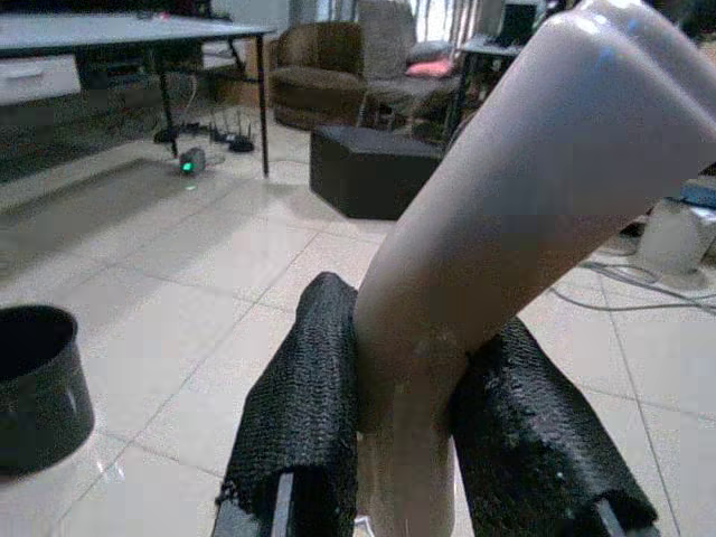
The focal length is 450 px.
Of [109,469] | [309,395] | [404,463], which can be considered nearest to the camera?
[309,395]

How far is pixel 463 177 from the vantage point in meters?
0.061

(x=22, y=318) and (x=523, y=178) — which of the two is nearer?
(x=523, y=178)

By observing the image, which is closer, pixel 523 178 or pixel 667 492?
pixel 523 178

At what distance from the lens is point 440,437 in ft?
0.257

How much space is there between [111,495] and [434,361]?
0.990 m

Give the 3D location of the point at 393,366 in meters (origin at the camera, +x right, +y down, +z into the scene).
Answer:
(0.006, 0.016, 0.071)

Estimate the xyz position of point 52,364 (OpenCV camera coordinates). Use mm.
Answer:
(-533, 172, 791)

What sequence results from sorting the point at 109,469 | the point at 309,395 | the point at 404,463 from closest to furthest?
1. the point at 309,395
2. the point at 404,463
3. the point at 109,469

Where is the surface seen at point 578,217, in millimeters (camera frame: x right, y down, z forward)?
(29, -6, 58)

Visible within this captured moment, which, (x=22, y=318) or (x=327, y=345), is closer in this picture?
(x=327, y=345)

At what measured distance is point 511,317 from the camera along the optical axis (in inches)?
2.64

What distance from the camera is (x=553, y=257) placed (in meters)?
0.060

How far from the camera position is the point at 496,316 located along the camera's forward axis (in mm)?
64

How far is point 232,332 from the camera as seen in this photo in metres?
1.230

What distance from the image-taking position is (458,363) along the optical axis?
68mm

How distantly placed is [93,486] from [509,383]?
1024mm

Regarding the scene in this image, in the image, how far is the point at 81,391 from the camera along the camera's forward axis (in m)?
0.894

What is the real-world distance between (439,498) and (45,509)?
1.002m

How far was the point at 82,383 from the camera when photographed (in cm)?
90.1

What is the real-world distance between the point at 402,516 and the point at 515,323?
48 millimetres

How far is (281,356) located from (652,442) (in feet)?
3.974
